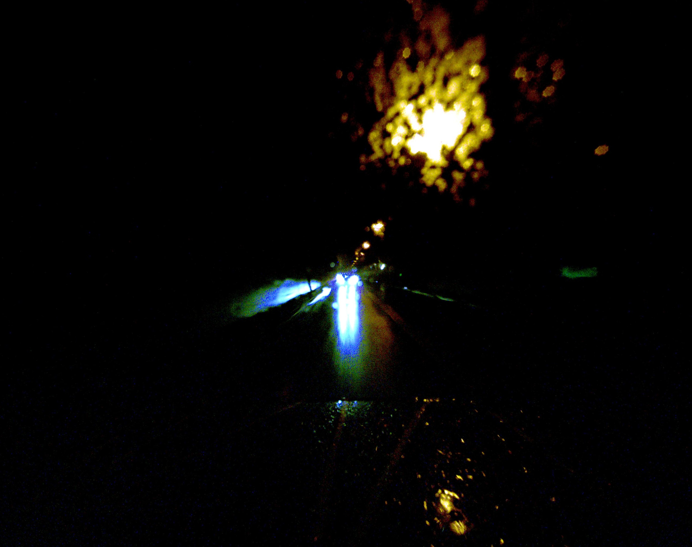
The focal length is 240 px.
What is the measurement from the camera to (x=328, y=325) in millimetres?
8104

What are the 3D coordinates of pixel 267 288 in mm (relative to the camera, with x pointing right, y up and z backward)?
(-3521, -540, -10720)

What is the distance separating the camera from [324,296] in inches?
731

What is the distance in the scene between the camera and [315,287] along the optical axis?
24.4 meters

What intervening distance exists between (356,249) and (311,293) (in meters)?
14.3

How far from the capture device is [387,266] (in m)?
43.8

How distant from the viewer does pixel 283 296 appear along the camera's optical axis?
41.9ft

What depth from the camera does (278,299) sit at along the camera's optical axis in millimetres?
11839

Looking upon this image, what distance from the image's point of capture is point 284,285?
13292mm

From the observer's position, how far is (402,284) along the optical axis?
31060 mm

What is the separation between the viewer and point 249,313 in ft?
27.2

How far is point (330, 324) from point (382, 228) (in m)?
10.3

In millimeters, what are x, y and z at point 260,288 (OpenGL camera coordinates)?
(-3459, -474, -9727)

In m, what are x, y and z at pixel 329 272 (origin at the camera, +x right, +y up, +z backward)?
(-3.33, 0.79, -45.55)
